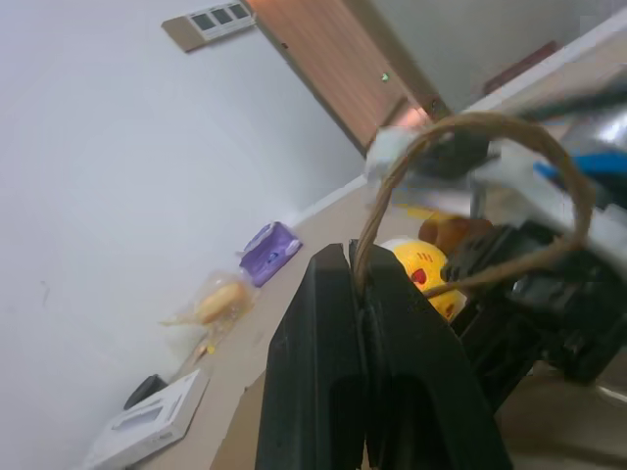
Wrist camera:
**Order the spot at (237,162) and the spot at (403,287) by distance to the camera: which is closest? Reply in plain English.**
Of the spot at (403,287) and the spot at (237,162), the one nearer the lens is the spot at (403,287).

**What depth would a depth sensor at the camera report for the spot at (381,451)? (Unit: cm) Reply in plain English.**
The spot at (381,451) lies at roughly 6.3 cm from the camera.

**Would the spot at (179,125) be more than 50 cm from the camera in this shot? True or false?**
True

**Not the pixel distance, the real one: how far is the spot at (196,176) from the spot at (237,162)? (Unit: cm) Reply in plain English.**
Measured in 3D, the distance from the spot at (196,176) to the spot at (237,162) is 12.0 cm.

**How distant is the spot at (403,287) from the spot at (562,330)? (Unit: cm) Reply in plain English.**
distance from the spot at (562,330) to the spot at (403,287) is roughly 8.4 cm

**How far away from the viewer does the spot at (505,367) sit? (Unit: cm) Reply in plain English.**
The camera is separated from the spot at (505,367) by 13.6 cm.

